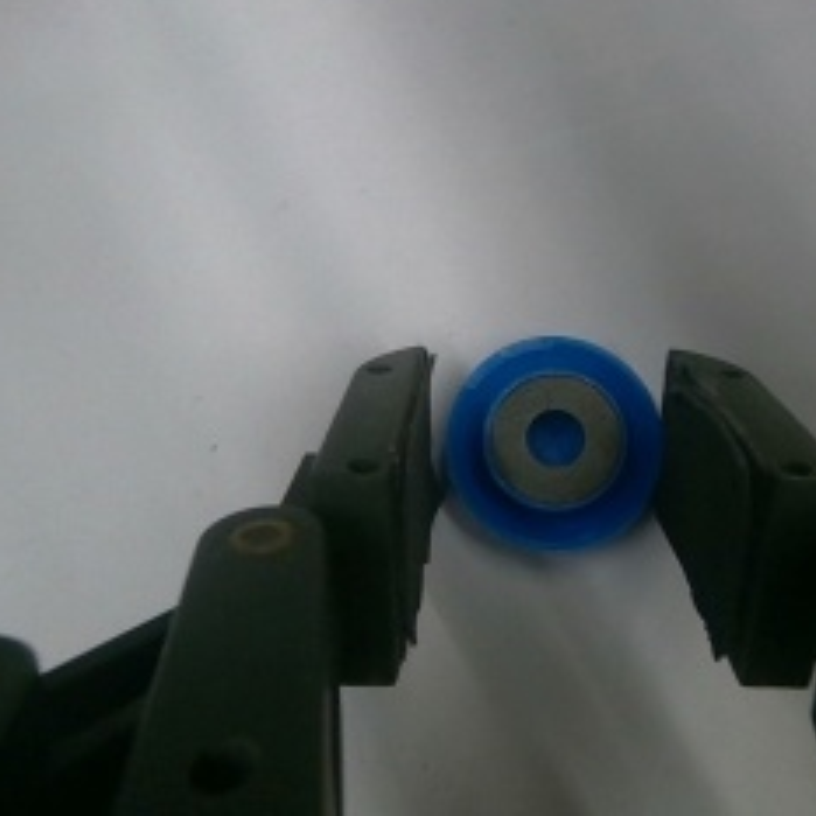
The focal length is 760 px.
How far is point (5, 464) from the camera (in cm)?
10.9
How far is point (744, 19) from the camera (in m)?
0.122
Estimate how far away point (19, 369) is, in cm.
11.1
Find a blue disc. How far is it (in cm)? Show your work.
Pixel: (555, 425)
Opposite edges: (446, 443), (660, 443)
Apparent size = 660 − 446 = 214 px
Physical size ≈ 2.6 cm
Depth = focal length × physical size / apparent size = 760 × 2.6 / 214 = 9.2 cm
